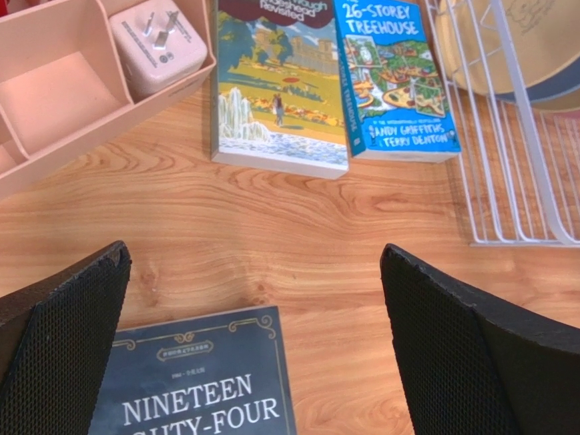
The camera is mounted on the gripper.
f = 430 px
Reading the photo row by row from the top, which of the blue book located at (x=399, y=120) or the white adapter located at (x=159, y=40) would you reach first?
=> the white adapter
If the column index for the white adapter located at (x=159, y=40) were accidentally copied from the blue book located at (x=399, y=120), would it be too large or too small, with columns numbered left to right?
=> too large
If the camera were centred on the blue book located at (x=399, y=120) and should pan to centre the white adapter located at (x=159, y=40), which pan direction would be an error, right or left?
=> right
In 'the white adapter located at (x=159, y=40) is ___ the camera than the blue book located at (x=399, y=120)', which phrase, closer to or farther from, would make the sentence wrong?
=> farther from
